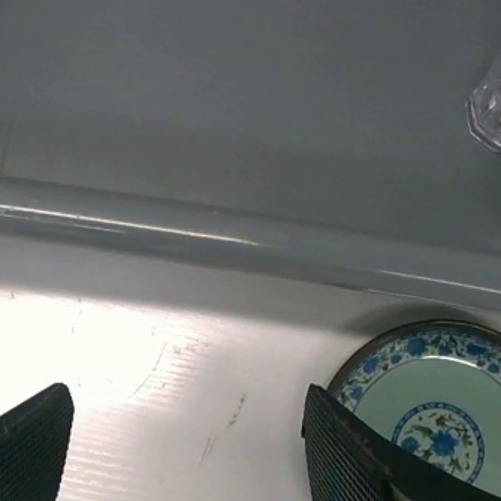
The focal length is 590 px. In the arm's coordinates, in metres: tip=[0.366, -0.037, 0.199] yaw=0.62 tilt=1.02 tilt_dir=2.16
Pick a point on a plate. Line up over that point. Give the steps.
Plate: pixel (452, 391)
Going straight down, the gripper lands at: (184, 403)
Error right in the picture ~ 0.151 m
Error up in the picture ~ 0.007 m
Picture right, in the arm's axes = (cos(yaw), sin(yaw)) = (cos(0.62), sin(0.62)) = (0.814, 0.581)
Picture up, in the arm's axes = (-sin(yaw), cos(yaw)) = (-0.581, 0.814)
Move = error right * picture right + error up * picture up = 0.151 * (0.814, 0.581) + 0.007 * (-0.581, 0.814) = (0.119, 0.093) m
Target = tip + move = (0.366, -0.037) + (0.119, 0.093) = (0.485, 0.056) m
Distance to move = sqrt(0.119**2 + 0.093**2) = 0.151 m
Lined up already (within 0.02 m)? 0.151 >= 0.02, so no
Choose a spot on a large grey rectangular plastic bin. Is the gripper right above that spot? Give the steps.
Large grey rectangular plastic bin: pixel (259, 118)
Going straight down, the gripper lands at: (184, 403)
Error right in the picture ~ 0.043 m
Error up in the picture ~ 0.166 m
Picture right, in the arm's axes = (cos(yaw), sin(yaw)) = (cos(0.62), sin(0.62)) = (0.814, 0.581)
Picture up, in the arm's axes = (-sin(yaw), cos(yaw)) = (-0.581, 0.814)
Move = error right * picture right + error up * picture up = 0.043 * (0.814, 0.581) + 0.166 * (-0.581, 0.814) = (-0.061, 0.160) m
Target = tip + move = (0.366, -0.037) + (-0.061, 0.160) = (0.305, 0.123) m
Distance to move = sqrt((-0.061)**2 + 0.160**2) = 0.171 m
Lined up (within 0.02 m)? 0.171 >= 0.02, so no
